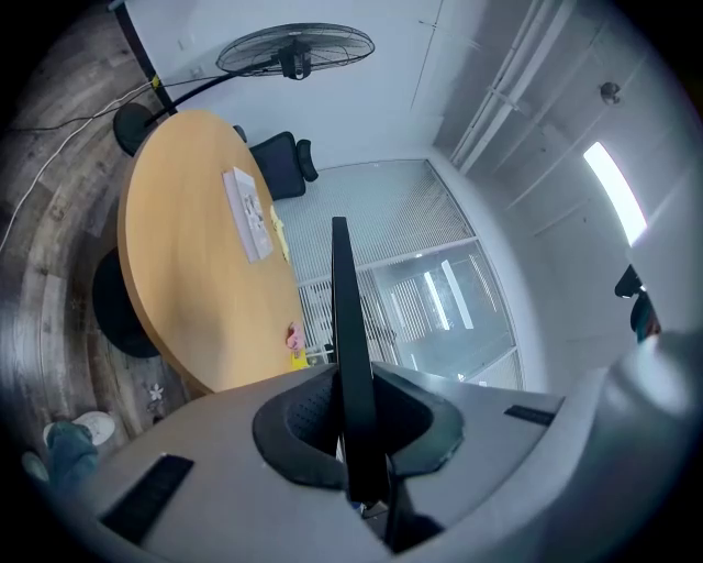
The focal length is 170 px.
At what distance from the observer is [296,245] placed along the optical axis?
123.4 centimetres

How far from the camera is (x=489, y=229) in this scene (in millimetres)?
1411

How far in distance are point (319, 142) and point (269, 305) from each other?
1563mm

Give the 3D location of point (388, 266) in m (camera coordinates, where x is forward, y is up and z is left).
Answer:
(1.262, 0.109, -0.279)

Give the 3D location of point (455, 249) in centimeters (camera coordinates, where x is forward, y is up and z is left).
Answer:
(134.7, 28.8, -93.2)

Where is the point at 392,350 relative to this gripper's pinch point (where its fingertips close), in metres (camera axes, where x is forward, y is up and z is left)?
(0.996, -0.440, -0.278)

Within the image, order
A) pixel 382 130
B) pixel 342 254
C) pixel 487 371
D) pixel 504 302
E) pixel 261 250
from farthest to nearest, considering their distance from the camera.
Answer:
pixel 382 130
pixel 504 302
pixel 487 371
pixel 261 250
pixel 342 254

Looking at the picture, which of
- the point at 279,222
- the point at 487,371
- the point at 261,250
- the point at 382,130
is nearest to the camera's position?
the point at 261,250

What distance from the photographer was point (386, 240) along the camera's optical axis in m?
1.30

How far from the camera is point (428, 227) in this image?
1366mm

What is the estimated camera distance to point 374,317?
1.16 m

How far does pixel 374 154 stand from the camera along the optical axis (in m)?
1.56

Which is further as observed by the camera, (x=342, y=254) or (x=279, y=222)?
(x=279, y=222)

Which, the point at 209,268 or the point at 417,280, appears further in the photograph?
the point at 417,280

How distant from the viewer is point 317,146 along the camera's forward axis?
1.30 m

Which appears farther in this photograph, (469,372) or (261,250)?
(469,372)

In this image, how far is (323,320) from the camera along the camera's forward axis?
1.13 m

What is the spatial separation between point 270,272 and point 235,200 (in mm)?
307

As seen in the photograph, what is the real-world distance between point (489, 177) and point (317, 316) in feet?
8.85

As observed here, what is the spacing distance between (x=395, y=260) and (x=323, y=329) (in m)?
0.75

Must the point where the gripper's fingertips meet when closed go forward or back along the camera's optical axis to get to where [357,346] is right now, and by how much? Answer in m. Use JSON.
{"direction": "back", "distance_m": 0.024}

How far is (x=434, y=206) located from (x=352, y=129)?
1090 mm

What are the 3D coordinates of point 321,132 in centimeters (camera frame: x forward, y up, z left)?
(119.0, 134.4, 28.1)

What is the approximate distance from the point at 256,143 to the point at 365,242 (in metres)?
1.29

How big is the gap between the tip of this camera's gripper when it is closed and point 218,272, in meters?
0.34

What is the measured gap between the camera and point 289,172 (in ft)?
3.77

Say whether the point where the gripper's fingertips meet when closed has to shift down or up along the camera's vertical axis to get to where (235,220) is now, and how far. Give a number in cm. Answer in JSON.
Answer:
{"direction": "up", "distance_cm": 22.2}
